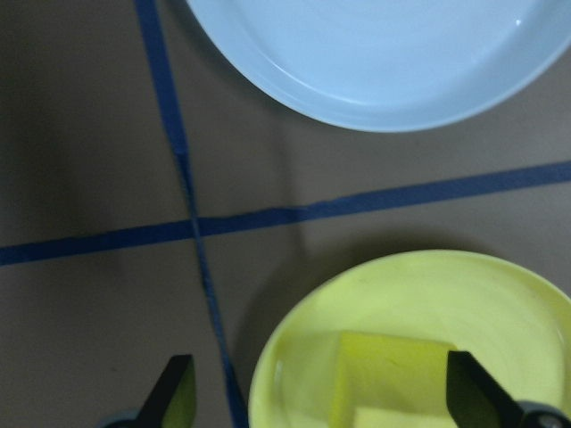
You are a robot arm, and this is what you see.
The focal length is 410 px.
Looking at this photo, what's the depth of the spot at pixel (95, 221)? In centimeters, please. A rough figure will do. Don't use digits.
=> Twenty-two centimetres
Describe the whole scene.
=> Two round plates, one pale blue and one yellow, sit on a grey surface crossed by dark blue lines. A yellow block rests on the yellow plate. The dark tips of a gripper show at the bottom edge of the view.
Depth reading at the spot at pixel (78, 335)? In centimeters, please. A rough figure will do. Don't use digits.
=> Twenty-four centimetres
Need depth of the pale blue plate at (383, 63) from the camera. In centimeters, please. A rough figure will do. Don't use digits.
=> Nineteen centimetres
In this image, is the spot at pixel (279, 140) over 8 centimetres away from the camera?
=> Yes
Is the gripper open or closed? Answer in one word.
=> Open
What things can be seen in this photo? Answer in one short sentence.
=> A pale blue plate, a yellow plate with a yellow block on it, blue lines on a grey surface, and dark gripper fingers.
